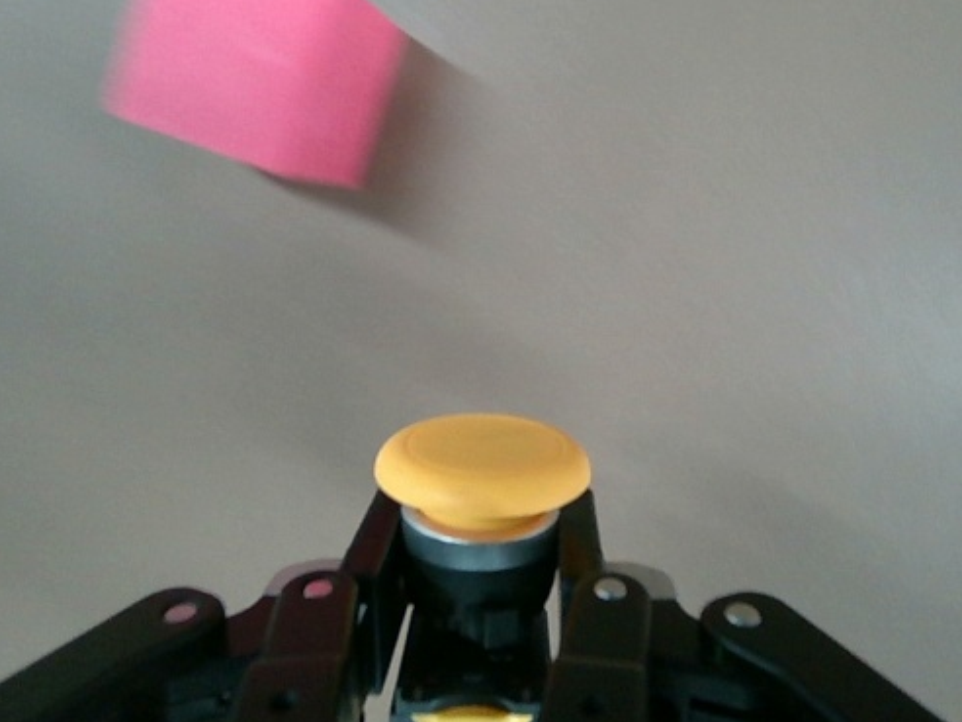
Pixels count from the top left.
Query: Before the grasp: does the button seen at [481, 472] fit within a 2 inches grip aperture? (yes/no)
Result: yes
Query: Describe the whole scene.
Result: A black gripper at the bottom of the photo holds a yellow, mushroom-shaped push button with a metallic ring and a dark body. A slightly blurred pink block sits at the upper left, cut off by the top edge and casting a shadow. The background is a plain grey surface.
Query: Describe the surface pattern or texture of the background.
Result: The background is a plain, smooth-looking surface with no printed pattern, only soft shadows and lighter patches.
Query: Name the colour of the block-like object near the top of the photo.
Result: Bright pink
